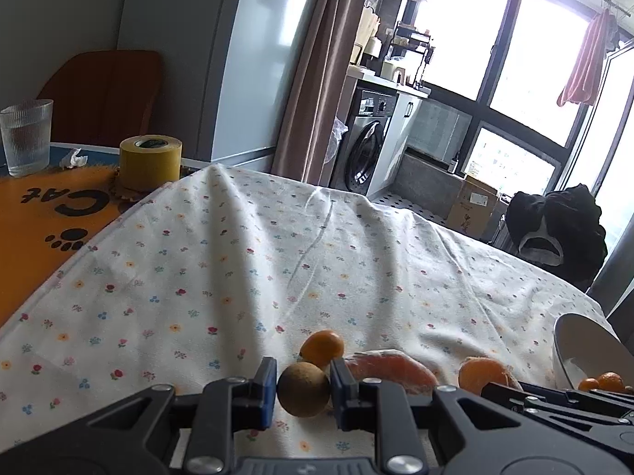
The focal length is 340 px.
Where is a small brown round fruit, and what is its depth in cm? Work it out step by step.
Position in the image: (302, 391)
Opposite edges: (303, 362), (303, 417)
Span in pixels = 417 − 362 = 55 px
Real span ≈ 2.3 cm
Depth = focal length × real span ÷ span in pixels = 340 × 2.3 ÷ 55 = 14.2 cm
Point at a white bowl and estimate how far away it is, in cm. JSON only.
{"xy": [585, 351], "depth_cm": 29.5}
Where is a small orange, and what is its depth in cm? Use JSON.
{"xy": [325, 345], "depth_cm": 21.9}
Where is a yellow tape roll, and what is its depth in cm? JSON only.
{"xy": [149, 159], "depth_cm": 34.8}
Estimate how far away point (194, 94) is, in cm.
78.5
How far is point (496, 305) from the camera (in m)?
0.350
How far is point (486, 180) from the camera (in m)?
2.415
